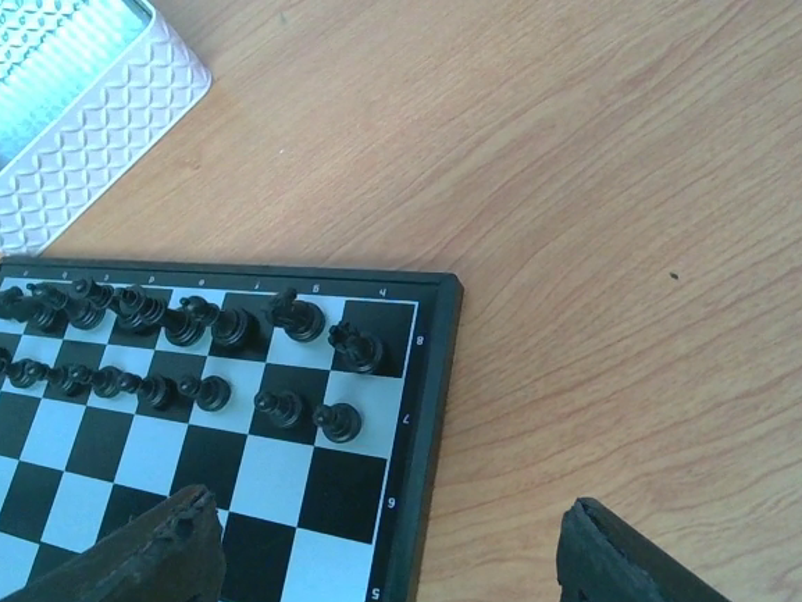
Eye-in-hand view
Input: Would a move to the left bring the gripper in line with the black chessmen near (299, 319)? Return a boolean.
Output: true
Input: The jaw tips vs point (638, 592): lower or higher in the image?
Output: In the image, the jaw tips appear higher than point (638, 592).
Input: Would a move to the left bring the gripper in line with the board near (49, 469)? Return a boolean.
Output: true
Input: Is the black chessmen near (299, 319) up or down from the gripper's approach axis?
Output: Move down.
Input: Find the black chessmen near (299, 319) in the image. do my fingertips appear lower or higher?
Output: In the image, the fingertips appear lower than the black chessmen near (299, 319).
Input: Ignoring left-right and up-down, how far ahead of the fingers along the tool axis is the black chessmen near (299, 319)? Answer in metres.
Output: Something like 0.130 metres.
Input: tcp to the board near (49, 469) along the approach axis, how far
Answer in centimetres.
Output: The board near (49, 469) is 12.6 centimetres ahead.
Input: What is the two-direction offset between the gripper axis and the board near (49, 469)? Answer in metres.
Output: Move 0.165 metres to the left and 0.105 metres down.
